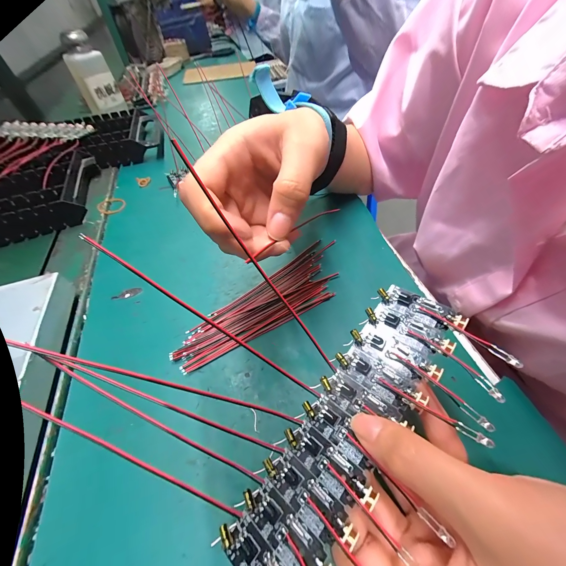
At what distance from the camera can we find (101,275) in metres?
0.254

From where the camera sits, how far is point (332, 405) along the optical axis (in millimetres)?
133

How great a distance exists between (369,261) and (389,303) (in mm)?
103

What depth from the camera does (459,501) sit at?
8.4cm

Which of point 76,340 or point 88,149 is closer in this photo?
point 76,340

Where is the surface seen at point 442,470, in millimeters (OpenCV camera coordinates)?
(57, 66, 90)

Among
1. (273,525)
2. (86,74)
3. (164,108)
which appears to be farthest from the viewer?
(164,108)

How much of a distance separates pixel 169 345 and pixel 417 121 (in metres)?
0.288

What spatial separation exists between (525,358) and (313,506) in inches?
7.08

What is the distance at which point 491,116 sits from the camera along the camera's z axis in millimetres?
154

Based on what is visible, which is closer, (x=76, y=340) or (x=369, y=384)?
(x=369, y=384)

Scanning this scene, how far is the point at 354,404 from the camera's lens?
0.130 m

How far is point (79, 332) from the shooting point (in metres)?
0.217

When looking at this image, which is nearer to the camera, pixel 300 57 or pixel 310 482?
pixel 310 482

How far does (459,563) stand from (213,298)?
0.209 m

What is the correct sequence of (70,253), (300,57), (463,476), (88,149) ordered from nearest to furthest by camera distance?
(463,476) < (70,253) < (88,149) < (300,57)

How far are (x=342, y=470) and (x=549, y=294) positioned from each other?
167 millimetres

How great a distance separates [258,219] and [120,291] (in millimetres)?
160

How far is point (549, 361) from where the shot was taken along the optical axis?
0.531ft

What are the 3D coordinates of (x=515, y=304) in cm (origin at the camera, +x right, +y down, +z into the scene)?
(16.0, 1.5, 17.5)

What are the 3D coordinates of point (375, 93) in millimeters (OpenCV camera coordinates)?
(91, -186, 250)

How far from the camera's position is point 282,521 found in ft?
0.366

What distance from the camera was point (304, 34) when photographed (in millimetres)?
587
